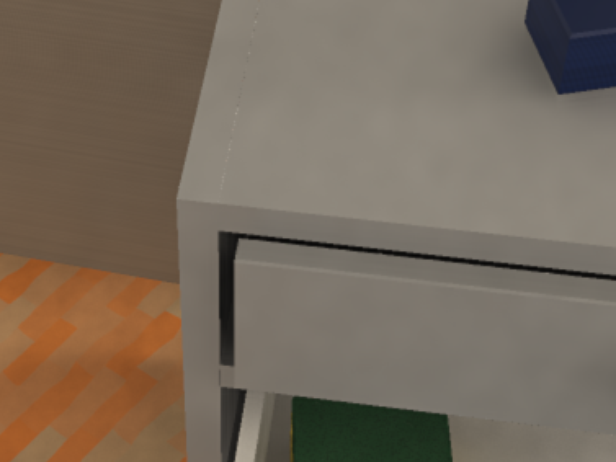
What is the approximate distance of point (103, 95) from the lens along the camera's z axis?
109.4 centimetres

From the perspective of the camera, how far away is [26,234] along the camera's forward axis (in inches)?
48.27

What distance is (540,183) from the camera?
607 millimetres

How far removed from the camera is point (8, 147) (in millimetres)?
1154

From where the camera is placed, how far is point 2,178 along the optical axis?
118.1 cm

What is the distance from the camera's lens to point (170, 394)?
1171 millimetres

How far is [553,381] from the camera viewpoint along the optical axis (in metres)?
0.634
